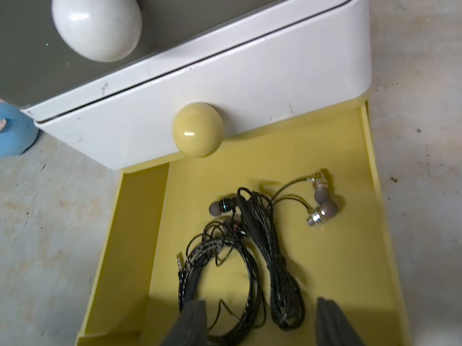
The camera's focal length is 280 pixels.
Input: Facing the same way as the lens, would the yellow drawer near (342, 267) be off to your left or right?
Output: right
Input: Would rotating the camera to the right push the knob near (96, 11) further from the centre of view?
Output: yes
